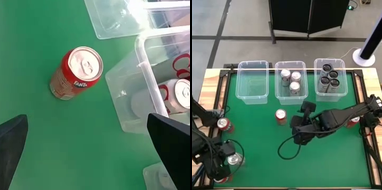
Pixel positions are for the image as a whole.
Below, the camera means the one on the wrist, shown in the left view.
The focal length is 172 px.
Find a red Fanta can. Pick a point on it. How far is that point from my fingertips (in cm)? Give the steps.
Where the fingertips would meet: at (92, 124), depth ≈ 10.9 cm
Red Fanta can: at (76, 74), depth ≈ 24.9 cm
Forward = object depth - fingertip depth = 24.9 - 10.9 = 14.0 cm
Right of the fingertips ≈ -0.9 cm
Down from the fingertips ≈ -4.9 cm
Straight-line distance = √(forward² + right² + down²) = √(14.0² + (-0.9)² + (-4.9)²) = 14.9 cm
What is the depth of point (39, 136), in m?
0.328
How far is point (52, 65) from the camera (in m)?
0.368
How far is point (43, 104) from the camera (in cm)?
34.4
